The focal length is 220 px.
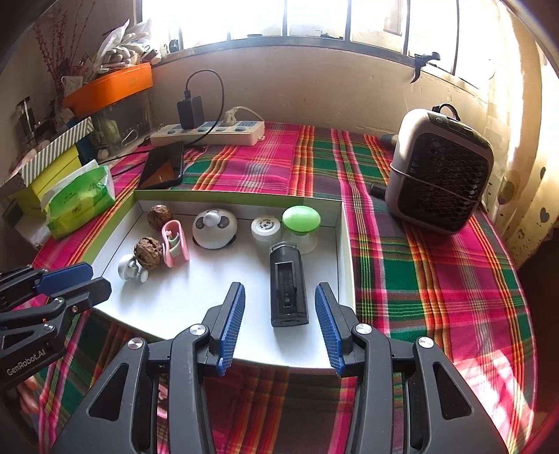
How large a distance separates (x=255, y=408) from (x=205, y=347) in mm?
80

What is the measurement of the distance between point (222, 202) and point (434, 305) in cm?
22.9

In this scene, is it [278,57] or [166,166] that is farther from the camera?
[278,57]

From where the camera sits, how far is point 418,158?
167 millimetres

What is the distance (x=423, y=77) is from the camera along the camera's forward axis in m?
0.304

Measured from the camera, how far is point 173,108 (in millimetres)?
470

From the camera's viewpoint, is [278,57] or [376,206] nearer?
[376,206]

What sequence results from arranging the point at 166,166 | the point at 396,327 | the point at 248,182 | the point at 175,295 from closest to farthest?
the point at 396,327, the point at 175,295, the point at 248,182, the point at 166,166

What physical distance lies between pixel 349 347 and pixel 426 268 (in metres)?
0.164

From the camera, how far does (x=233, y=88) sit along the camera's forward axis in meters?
0.429

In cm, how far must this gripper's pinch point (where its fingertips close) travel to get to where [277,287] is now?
1.9

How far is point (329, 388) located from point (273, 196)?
0.167 meters

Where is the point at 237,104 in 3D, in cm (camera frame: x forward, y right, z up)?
(45.7, -10.0, 32.2)

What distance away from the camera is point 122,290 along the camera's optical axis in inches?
6.34

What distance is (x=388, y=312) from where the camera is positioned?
15.3 cm

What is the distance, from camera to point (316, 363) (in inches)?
5.01

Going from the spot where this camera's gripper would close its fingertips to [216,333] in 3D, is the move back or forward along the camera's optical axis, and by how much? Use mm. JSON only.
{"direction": "back", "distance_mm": 54}

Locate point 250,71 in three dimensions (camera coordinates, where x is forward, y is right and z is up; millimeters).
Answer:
(395, -65, 383)

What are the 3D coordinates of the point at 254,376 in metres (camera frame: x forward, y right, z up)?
(0.123, -0.016, -0.097)

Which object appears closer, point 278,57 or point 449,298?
point 449,298

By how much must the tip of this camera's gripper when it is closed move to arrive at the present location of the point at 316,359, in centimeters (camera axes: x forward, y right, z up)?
(0.0, 2.5, -5.0)

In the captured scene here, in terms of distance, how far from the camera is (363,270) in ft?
0.601

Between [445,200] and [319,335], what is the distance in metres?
0.186

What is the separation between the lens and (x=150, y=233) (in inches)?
8.32

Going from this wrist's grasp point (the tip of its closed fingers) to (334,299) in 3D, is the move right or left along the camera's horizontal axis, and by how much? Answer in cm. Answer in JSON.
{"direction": "right", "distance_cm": 2.6}

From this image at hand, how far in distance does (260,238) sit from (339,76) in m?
0.425

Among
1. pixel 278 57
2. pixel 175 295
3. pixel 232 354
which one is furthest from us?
pixel 278 57
